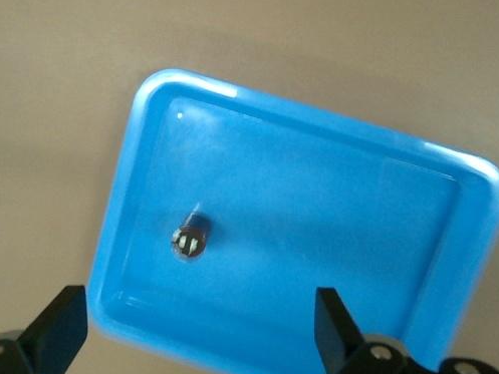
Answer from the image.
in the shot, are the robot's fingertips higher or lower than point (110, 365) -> higher
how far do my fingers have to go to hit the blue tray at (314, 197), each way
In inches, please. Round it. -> right by 4, up by 0, forward by 8
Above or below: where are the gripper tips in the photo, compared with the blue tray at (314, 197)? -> below
